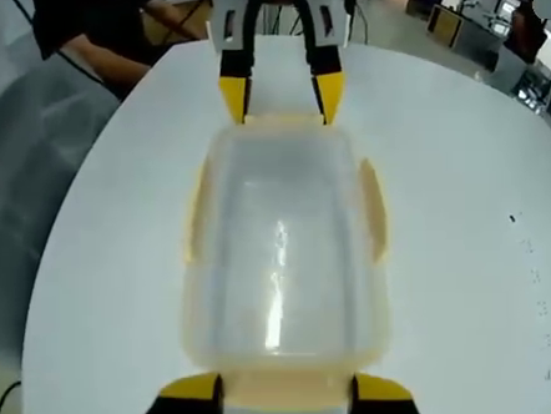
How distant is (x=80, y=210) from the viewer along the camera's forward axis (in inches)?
9.77

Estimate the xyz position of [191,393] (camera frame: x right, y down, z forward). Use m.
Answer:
(-0.031, 0.065, 0.072)

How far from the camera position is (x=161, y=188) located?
0.259 m

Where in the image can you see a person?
(100, 15)

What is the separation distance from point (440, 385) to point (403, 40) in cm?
360.6

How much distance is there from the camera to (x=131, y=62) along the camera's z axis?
635mm

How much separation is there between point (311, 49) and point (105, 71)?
0.754 meters

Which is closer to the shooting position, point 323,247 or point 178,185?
point 323,247

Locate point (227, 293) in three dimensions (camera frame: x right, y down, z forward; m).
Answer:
(-0.037, 0.064, 0.187)

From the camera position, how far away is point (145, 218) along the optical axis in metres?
0.238

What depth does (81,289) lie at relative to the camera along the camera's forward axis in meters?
0.194

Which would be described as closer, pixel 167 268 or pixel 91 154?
pixel 167 268

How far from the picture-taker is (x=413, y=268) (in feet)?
0.680

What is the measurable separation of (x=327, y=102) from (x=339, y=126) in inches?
5.13

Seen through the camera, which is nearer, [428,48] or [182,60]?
[182,60]

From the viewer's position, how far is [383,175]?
0.880ft

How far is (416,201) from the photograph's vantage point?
250mm

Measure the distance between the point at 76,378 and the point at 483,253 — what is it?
426 mm
